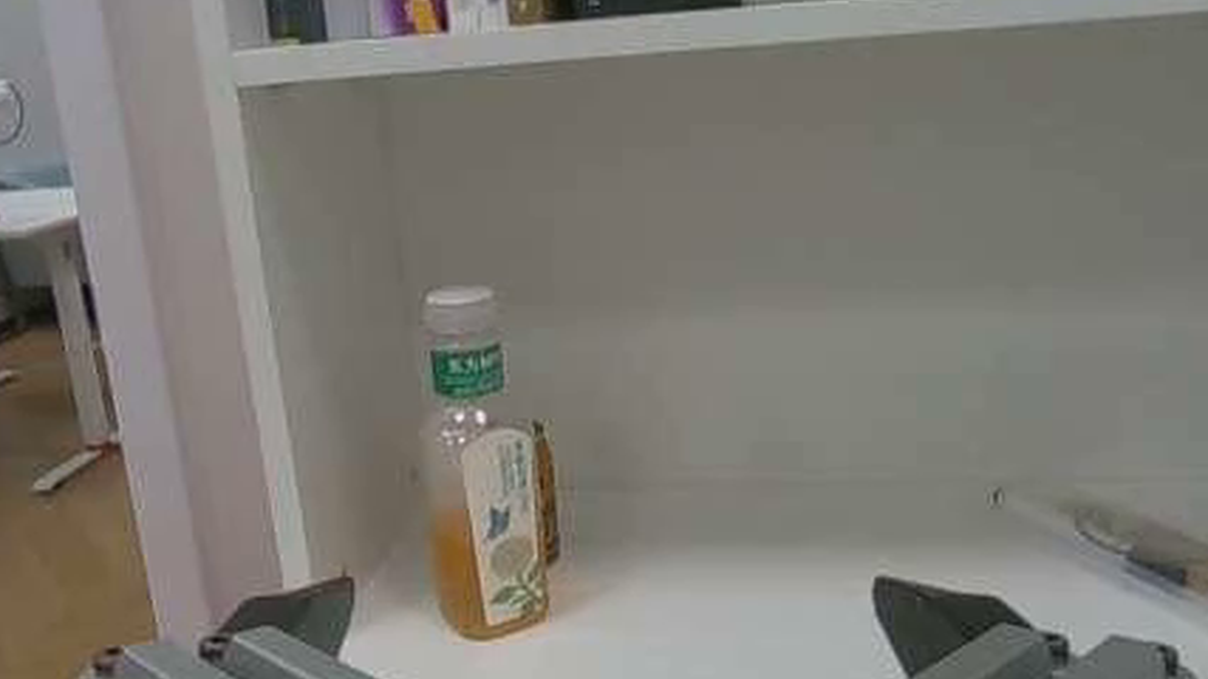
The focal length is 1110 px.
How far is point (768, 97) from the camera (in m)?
0.75
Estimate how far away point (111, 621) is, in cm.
226.4
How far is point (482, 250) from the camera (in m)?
0.81
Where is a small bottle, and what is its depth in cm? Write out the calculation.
Position in the image: (476, 454)
Endpoints: (467, 290), (494, 637)
Size in pixels = √((494 - 467)² + (637 - 290)²) = 348 px
Actual size ≈ 20.0 cm
Distance = focal length · actual size / size in pixels = 1110 · 20.0 / 348 = 63.8 cm
